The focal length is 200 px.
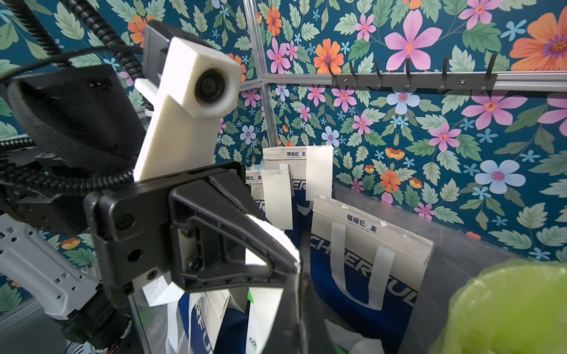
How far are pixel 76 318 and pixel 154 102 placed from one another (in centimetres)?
53.2

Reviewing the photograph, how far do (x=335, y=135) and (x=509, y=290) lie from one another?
0.634 m

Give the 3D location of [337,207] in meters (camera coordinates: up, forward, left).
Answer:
(-0.058, 0.349, -0.080)

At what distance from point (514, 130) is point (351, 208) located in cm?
43.2

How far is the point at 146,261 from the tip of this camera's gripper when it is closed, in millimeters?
89

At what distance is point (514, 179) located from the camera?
0.474 m

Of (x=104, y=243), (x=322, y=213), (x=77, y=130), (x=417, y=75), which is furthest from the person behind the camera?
(x=417, y=75)

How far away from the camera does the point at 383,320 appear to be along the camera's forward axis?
13.72 inches

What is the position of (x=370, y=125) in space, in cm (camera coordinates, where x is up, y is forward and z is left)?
(14.7, 66.8, -26.1)

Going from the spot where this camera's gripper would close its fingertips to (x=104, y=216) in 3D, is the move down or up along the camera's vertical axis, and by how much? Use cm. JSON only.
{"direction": "up", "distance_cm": 3.0}

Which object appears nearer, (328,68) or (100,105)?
(100,105)

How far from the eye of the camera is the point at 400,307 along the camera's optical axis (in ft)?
1.046

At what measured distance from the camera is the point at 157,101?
0.111 metres

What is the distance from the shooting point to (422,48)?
0.479 metres

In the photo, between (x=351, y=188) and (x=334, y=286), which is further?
(x=351, y=188)

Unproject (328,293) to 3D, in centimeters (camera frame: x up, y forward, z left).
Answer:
(-24.6, 43.3, -7.8)

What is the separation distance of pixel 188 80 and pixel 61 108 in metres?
0.098

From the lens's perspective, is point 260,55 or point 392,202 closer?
point 392,202

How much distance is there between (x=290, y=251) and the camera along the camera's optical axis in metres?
0.104

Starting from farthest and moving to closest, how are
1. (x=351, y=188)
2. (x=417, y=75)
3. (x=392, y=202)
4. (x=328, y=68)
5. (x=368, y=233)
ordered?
(x=351, y=188) → (x=392, y=202) → (x=328, y=68) → (x=417, y=75) → (x=368, y=233)

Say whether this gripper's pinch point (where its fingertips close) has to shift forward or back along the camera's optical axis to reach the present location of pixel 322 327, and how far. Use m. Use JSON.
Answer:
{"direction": "back", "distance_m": 0.034}

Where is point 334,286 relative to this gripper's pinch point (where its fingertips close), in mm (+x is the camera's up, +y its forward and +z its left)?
(-169, 313, -86)

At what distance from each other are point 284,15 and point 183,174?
762 mm

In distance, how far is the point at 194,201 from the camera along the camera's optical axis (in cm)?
11.3

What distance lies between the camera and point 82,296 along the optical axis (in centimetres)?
39.2

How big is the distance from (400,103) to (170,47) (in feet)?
2.029

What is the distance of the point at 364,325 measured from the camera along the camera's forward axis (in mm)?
388
